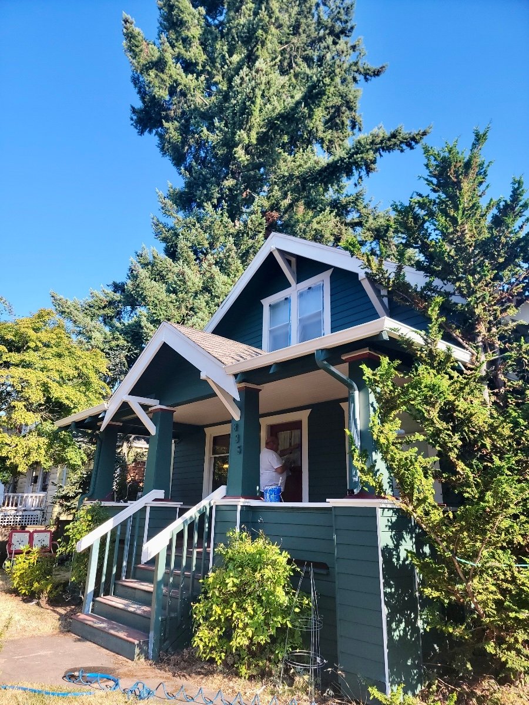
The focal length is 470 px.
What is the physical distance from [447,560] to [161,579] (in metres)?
3.22

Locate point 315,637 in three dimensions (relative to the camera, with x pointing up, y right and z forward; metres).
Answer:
(-2.98, 0.53, 4.87)

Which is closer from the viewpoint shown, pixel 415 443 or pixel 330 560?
pixel 330 560

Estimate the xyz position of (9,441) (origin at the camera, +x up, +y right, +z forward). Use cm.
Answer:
(-212, -608, 1111)

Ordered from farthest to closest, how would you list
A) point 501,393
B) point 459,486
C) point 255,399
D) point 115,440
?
1. point 115,440
2. point 255,399
3. point 501,393
4. point 459,486

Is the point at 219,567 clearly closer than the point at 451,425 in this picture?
No

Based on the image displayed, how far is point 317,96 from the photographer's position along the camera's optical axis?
64.3 ft

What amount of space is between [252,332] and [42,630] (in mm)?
6093

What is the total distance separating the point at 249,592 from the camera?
4727 mm

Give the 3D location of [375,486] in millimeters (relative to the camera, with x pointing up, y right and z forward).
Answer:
(-1119, 928, 3881)

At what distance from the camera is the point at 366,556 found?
4254 mm

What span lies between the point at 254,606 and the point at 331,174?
19.1 meters

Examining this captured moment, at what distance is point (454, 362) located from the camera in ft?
14.8

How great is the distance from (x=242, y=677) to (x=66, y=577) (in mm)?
5399

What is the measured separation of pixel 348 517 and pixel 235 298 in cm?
605

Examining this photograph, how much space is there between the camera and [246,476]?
239 inches

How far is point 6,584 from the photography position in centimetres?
953

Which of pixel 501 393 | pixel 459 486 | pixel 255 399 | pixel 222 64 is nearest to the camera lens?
pixel 459 486

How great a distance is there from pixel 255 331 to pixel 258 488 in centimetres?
412

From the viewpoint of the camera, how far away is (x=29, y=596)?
8.40 m

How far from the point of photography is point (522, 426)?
418 centimetres

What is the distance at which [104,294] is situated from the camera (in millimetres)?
22469

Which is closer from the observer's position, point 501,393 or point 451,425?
point 451,425
